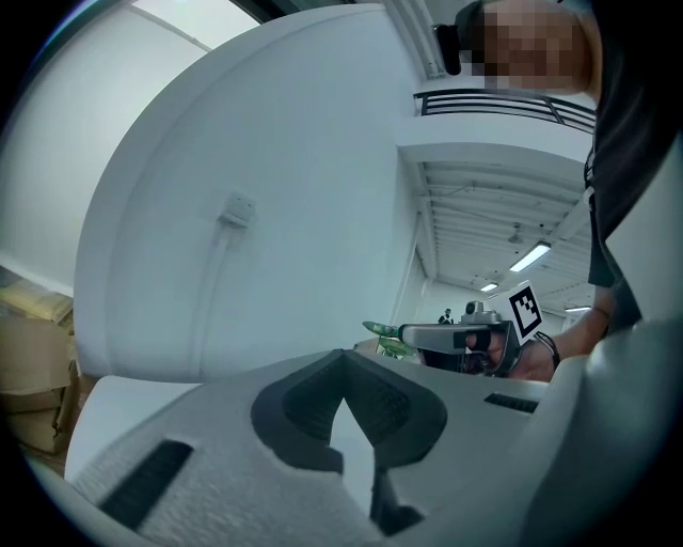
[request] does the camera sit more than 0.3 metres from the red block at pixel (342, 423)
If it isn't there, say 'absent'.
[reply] absent
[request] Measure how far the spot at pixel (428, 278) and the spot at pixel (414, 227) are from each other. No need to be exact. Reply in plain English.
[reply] I get 3.8 metres.
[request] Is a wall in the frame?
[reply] yes
